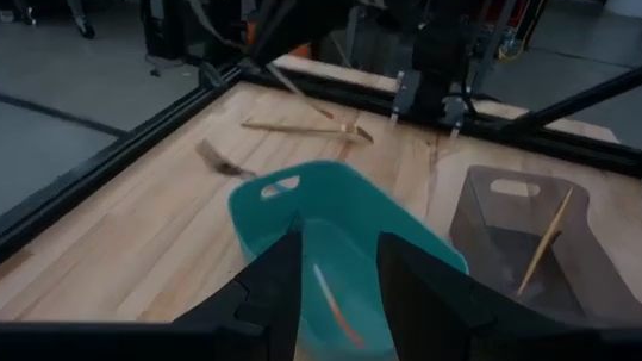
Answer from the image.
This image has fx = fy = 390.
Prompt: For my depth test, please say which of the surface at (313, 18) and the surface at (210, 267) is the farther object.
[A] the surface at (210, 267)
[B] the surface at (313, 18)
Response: [A] the surface at (210, 267)

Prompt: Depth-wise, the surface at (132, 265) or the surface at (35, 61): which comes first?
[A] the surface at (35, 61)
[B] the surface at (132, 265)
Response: [B] the surface at (132, 265)

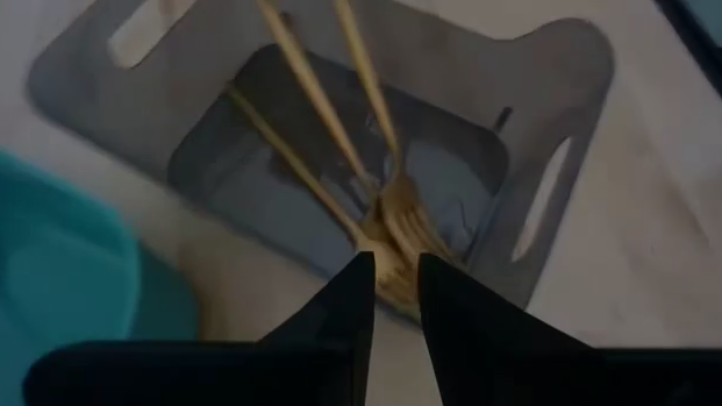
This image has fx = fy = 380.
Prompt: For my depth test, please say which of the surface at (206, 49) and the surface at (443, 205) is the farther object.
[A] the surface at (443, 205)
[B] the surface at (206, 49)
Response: [B] the surface at (206, 49)

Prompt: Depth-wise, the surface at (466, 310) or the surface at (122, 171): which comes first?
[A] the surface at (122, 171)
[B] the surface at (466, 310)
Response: [B] the surface at (466, 310)

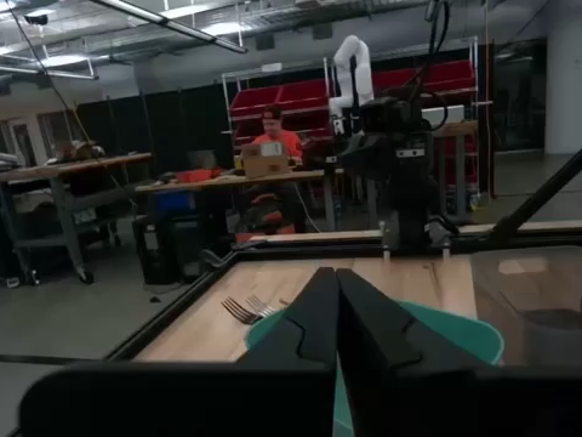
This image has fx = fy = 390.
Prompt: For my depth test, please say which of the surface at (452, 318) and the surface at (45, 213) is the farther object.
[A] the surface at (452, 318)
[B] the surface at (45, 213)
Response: [B] the surface at (45, 213)

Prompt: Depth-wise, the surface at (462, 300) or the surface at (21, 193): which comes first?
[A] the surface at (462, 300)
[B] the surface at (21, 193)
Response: [A] the surface at (462, 300)

